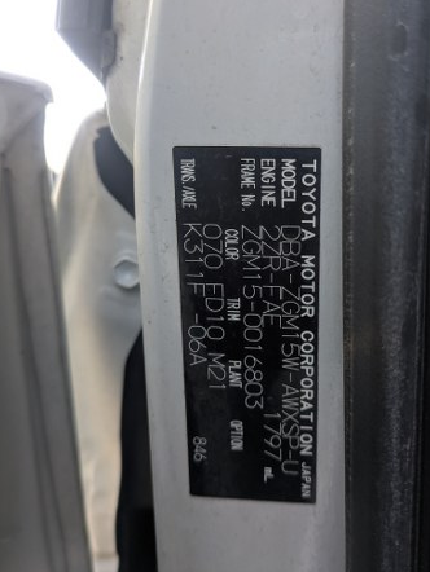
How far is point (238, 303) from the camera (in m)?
0.162
